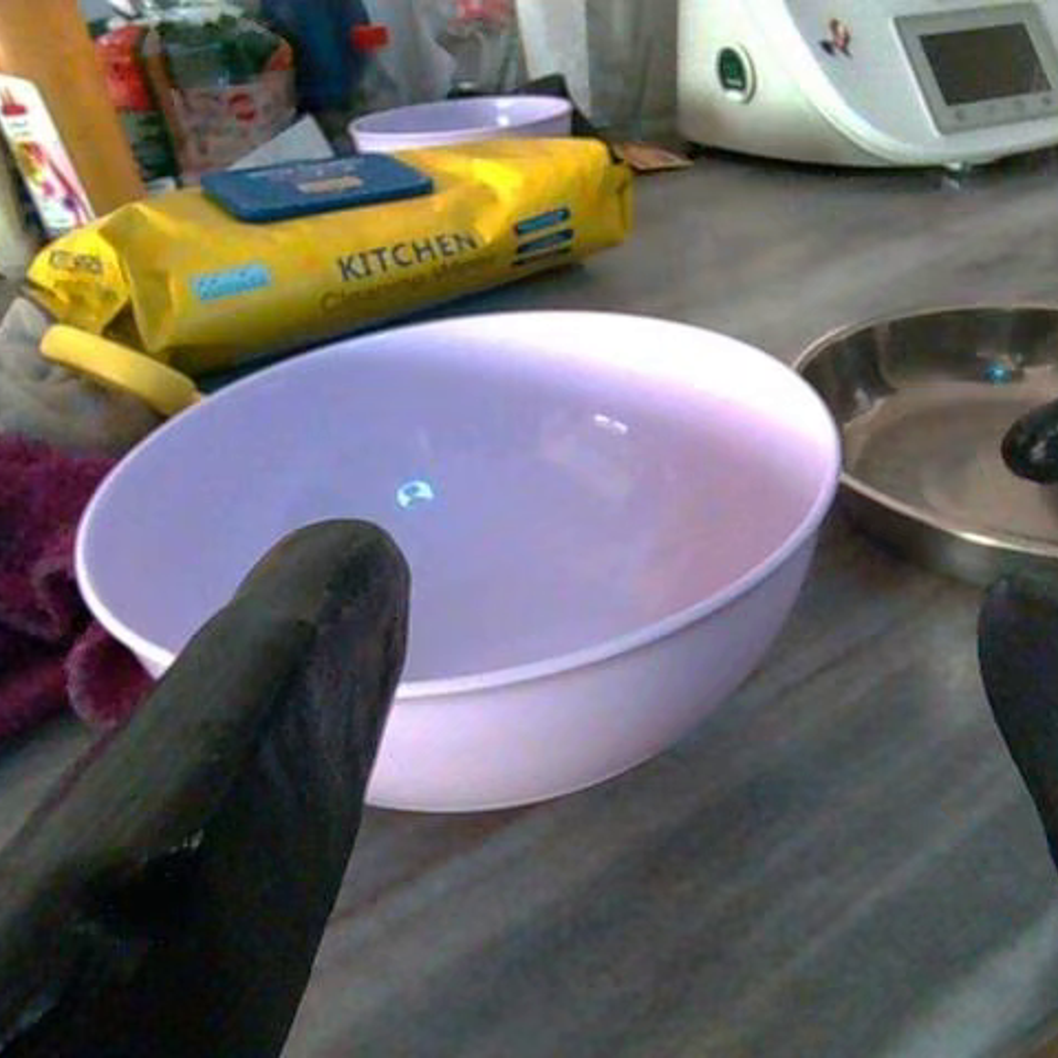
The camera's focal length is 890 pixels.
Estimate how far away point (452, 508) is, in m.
0.228
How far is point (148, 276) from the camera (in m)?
0.325
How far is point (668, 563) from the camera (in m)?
0.204
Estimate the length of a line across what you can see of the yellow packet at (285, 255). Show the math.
Real span: about 25.2 cm
Edges: (58, 319), (621, 163)
Apparent span = sqrt((621 - 58)^2 + (319 - 163)^2) = 584 px
